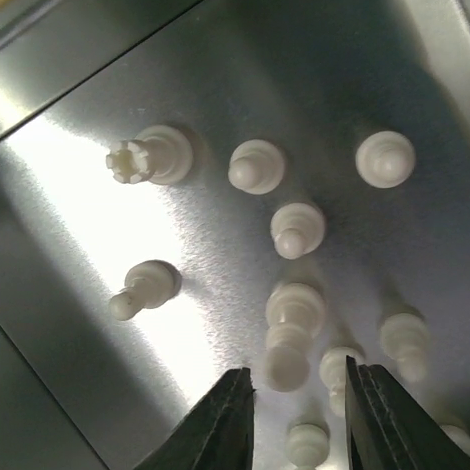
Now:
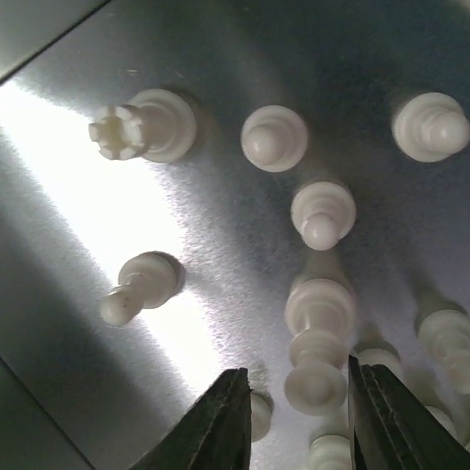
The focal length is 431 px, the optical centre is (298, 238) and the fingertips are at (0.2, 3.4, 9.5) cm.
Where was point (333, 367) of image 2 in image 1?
[301, 355]
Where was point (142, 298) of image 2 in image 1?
[144, 298]
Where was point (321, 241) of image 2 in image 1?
[291, 252]
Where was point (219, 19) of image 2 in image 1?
[214, 70]
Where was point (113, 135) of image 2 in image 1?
[125, 164]
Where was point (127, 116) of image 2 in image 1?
[136, 149]
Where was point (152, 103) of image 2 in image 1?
[156, 137]
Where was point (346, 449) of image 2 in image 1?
[321, 437]
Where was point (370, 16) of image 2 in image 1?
[336, 69]
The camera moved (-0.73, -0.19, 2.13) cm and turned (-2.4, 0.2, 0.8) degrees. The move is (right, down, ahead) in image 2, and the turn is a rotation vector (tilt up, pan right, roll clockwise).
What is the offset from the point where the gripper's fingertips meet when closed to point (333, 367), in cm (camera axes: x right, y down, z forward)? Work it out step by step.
Match in image 1: (301, 355)
Lens distortion: small
Corrected for the turn = (301, 355) rotated by (2.4, -0.2, -0.8) degrees = (301, 336)
Parallax in x = 301 − 333 = -32 px
Pixels from centre = 301 − 298 = 3 px
Depth = (focal length × move right − pixels from centre × move ahead) ÷ parallax = (431 × (-0.73) − 3 × 2.13) ÷ (-32) = (-314.63 − 6.39) ÷ (-32) = -321.02 ÷ (-32) = 10.0 cm
Right of the camera = (x − centre x) × depth ÷ focal length = (333 − 298) × 10.0 ÷ 431 = 0.8 cm
Down from the camera = (y − centre y) × depth ÷ focal length = (367 − 238) × 10.0 ÷ 431 = 3.0 cm
From the fingertips = (right, down, depth) − fingertips = (0.8, 3.0, 10.0) − (0.2, 3.4, 9.5) = (0.6, -0.4, 0.5) cm
Would closing now pinch that exact spot? maybe
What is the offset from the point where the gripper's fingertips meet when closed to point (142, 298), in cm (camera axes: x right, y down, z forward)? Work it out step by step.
Match in image 1: (144, 298)
Lens distortion: small
Corrected for the turn = (144, 298) rotated by (2.4, -0.2, -0.8) degrees = (144, 282)
Parallax in y = 282 − 298 = -16 px
Pixels from centre = 282 − 238 = 44 px
Depth = (focal length × move down − pixels from centre × move ahead) ÷ parallax = (431 × (-0.19) − 44 × 2.13) ÷ (-16) = (-81.89 − 93.72) ÷ (-16) = -175.61 ÷ (-16) = 11.0 cm
Right of the camera = (x − centre x) × depth ÷ focal length = (142 − 298) × 11.0 ÷ 431 = -4.0 cm
Down from the camera = (y − centre y) × depth ÷ focal length = (298 − 238) × 11.0 ÷ 431 = 1.5 cm
From the fingertips = (right, down, depth) − fingertips = (-4.0, 1.5, 11.0) − (0.2, 3.4, 9.5) = (-4.2, -1.9, 1.5) cm
Would closing now pinch that exact spot? no
